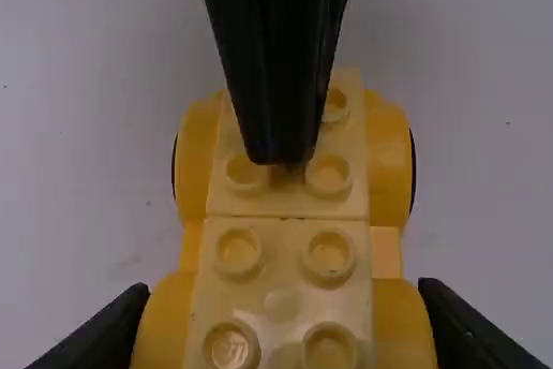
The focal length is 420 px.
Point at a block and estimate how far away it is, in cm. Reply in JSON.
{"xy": [280, 336], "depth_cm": 6.9}
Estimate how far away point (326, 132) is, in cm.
8.8
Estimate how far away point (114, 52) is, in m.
0.159
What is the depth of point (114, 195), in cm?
12.7
